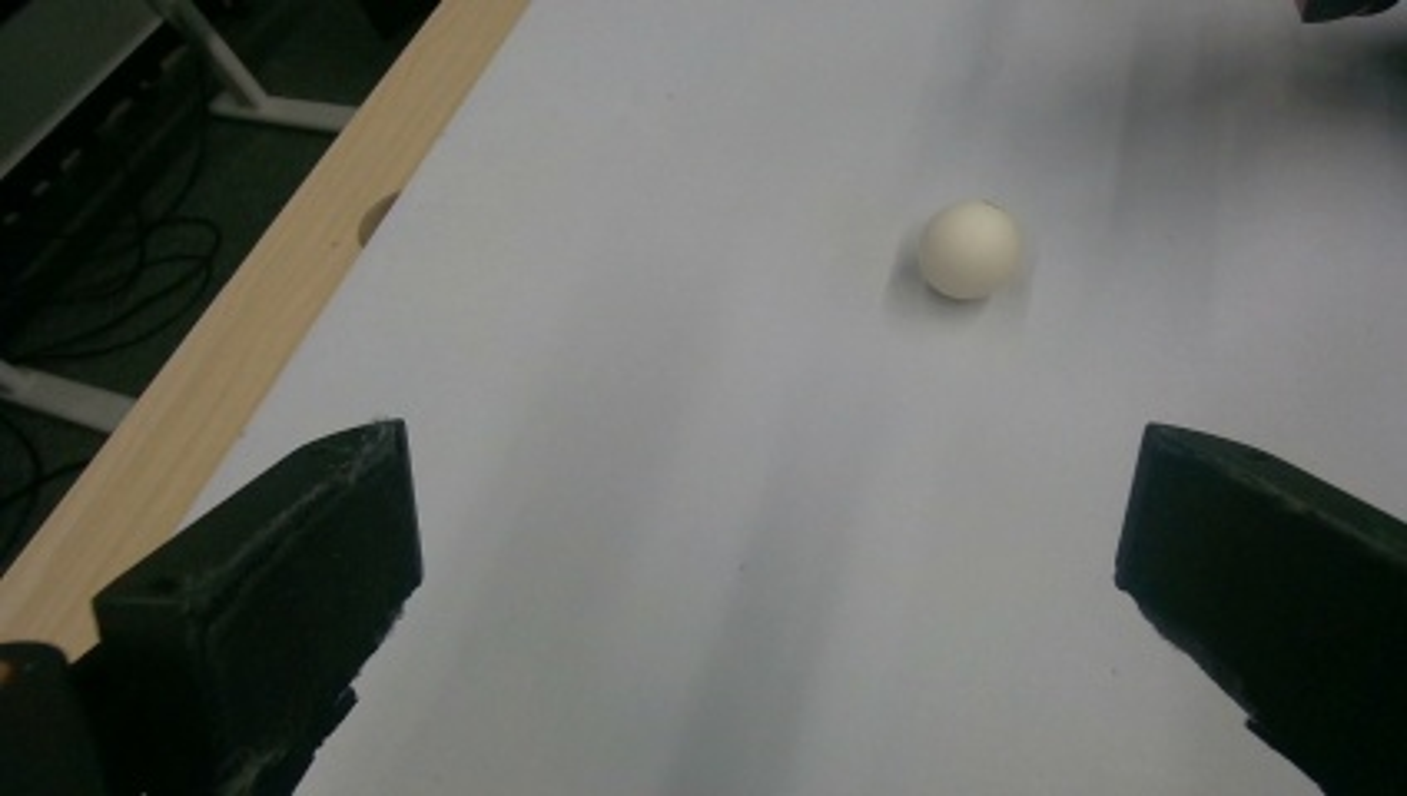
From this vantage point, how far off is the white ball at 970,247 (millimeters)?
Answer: Around 278 mm.
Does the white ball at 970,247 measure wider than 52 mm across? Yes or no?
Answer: No.
